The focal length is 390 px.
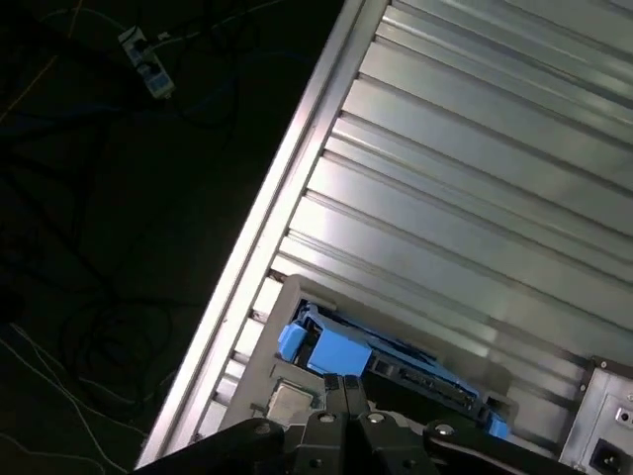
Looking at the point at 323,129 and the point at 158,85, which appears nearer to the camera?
the point at 323,129

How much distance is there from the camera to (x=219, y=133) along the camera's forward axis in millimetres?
1206

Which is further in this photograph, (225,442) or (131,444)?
(131,444)

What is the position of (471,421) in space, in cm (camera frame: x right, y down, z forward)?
(7.7, 8.8, 19.3)

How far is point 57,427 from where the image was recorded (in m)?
1.171

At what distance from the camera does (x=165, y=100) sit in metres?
1.206

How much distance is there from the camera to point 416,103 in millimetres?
360

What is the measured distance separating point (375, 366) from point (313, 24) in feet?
4.208

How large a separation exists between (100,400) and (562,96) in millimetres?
1347

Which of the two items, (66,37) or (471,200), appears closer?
(471,200)

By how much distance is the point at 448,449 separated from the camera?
10.1cm

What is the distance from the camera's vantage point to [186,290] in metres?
1.182

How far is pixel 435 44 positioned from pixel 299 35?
99.7cm

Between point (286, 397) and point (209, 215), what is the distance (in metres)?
0.943

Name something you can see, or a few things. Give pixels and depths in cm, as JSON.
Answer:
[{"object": "disk", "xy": [420, 378], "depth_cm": 19.5}, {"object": "ribbed metal tabletop", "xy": [475, 168], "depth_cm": 35.7}]

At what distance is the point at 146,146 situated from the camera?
1.196 m

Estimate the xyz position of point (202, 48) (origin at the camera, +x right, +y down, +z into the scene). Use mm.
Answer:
(-359, -608, 1218)

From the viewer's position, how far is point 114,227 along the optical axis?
1.183 meters
